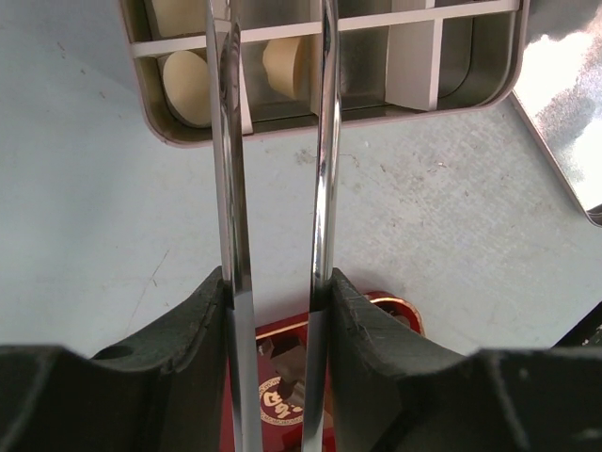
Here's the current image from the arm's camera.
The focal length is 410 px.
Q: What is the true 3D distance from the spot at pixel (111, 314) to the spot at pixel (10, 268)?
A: 2.9 inches.
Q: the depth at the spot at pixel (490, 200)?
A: 11.2 inches.
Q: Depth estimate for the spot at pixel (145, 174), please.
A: 10.0 inches.
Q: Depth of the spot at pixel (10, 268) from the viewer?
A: 10.6 inches.
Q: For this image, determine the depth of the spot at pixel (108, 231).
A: 10.5 inches.
